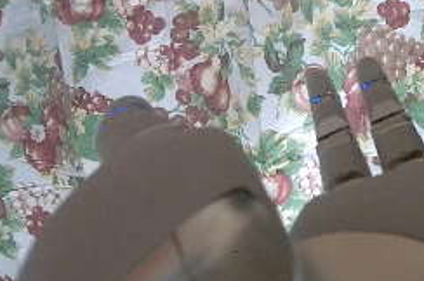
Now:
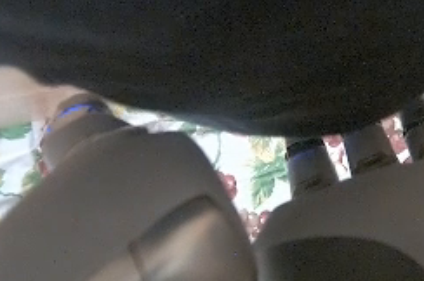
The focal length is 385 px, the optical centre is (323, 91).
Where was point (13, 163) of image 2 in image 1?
out of view
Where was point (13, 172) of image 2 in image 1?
out of view
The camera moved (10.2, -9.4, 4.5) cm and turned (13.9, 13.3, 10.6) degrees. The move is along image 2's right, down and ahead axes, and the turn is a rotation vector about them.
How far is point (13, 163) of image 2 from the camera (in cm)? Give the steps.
Match in image 1: out of view, so can't triangulate
Estimated depth ≈ 50.7 cm
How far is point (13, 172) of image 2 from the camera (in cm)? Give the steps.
Match in image 1: out of view, so can't triangulate
Estimated depth ≈ 50.7 cm
